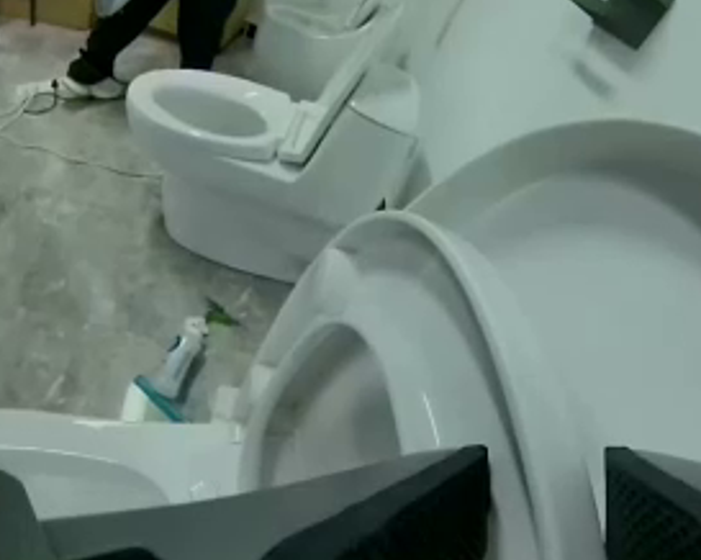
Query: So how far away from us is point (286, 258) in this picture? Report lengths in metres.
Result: 1.241 m
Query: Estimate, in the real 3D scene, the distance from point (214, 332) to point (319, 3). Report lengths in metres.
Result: 2.179 m
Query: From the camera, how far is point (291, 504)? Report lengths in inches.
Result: 3.3 in
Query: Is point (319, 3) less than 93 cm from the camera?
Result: no
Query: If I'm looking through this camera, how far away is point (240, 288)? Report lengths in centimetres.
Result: 123.2 cm
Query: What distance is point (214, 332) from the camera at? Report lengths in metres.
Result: 1.115 m
